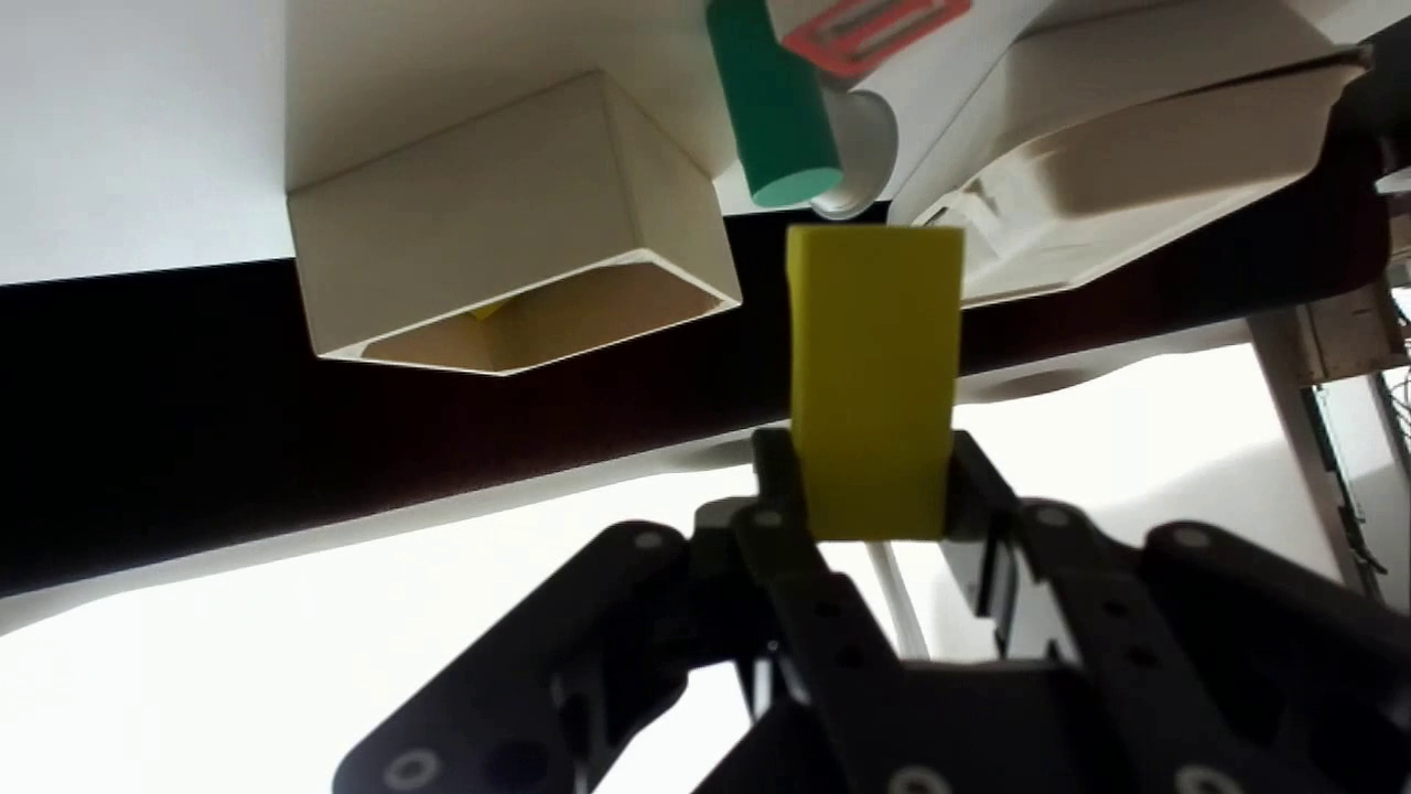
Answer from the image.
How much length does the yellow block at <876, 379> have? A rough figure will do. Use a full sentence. The object referred to as the yellow block at <876, 379> is roughly 60 mm long.
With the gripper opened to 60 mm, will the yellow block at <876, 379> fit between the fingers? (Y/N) Y.
